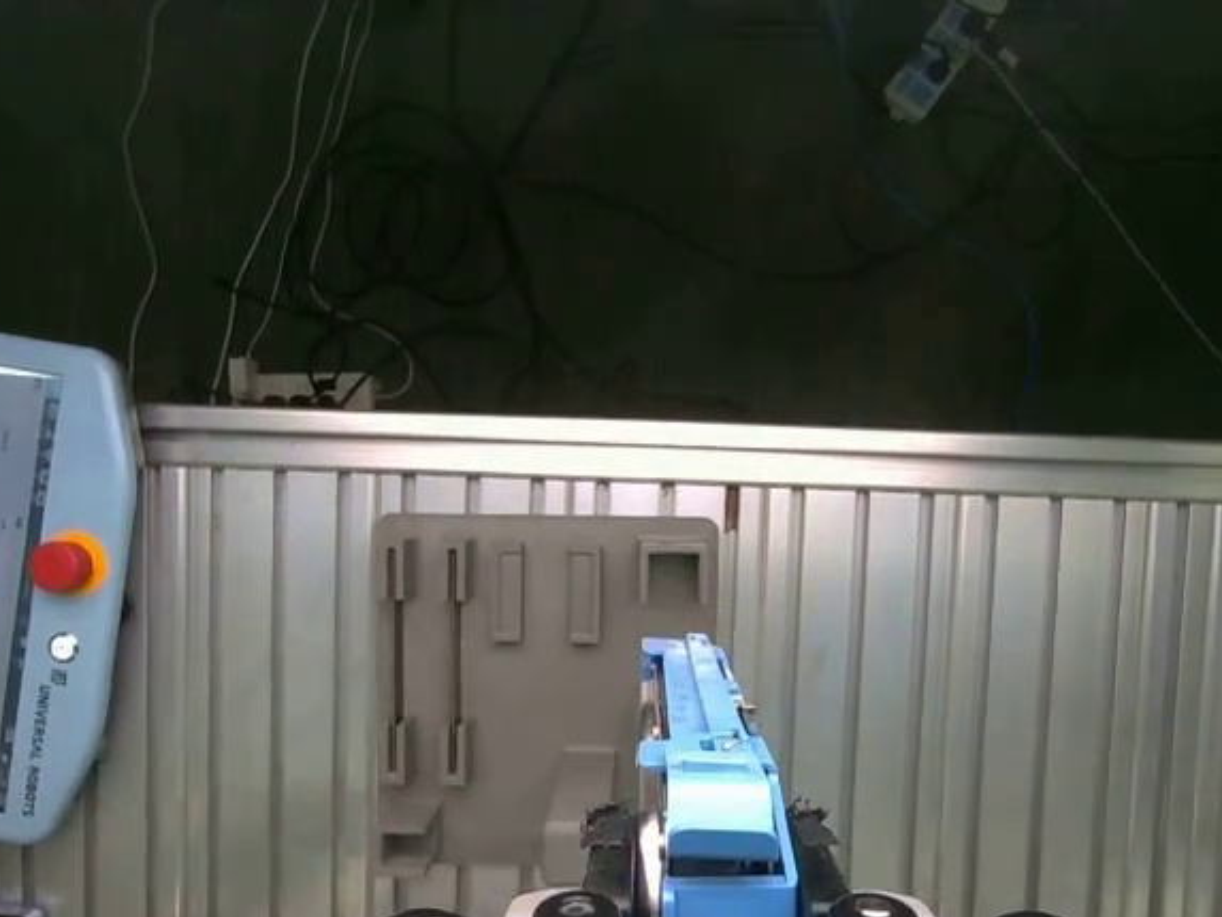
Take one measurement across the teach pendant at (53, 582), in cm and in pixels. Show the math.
Physical size ~ 28.9 cm
Opposite edges: (53, 342), (53, 832)
Apparent size = 832 - 342 = 490 px
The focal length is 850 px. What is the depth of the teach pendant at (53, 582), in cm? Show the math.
Depth = focal length * physical size / apparent size = 850 * 28.9 / 490 = 50.1 cm
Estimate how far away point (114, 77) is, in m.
1.35
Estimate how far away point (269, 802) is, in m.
0.53
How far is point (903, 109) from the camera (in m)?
1.31
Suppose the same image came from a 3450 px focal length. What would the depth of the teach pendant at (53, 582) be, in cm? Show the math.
Depth = focal length * physical size / apparent size = 3450 * 28.9 / 490 = 203.5 cm
